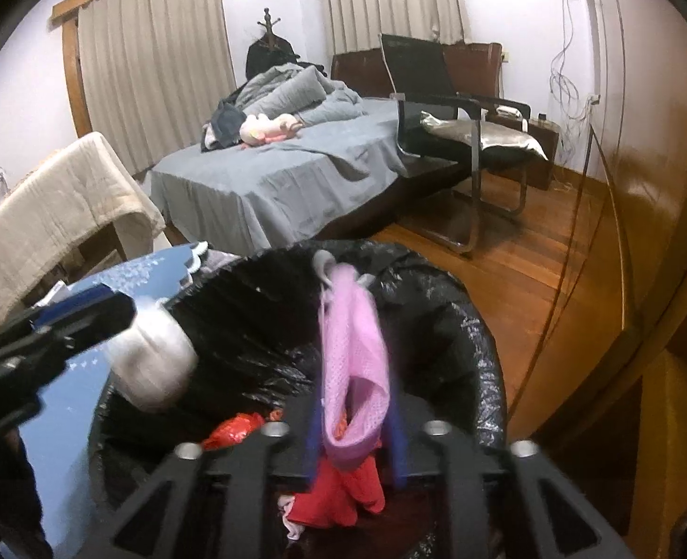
Question: What is the depth value of the pink pouch at pixel (352, 356) in cm? Just the number.
Answer: 9.9

Question: What is the depth value of the spot at (217, 362) in cm? Just the number.
Answer: 29.8

Question: What is the depth value of the spot at (461, 133) in cm? Just the number.
Answer: 89.8

Question: What is the depth value of the spot at (545, 174) in cm? Just the number.
Answer: 159.1

Question: What is the depth value of the spot at (296, 382) in cm? Just the number.
Answer: 33.6

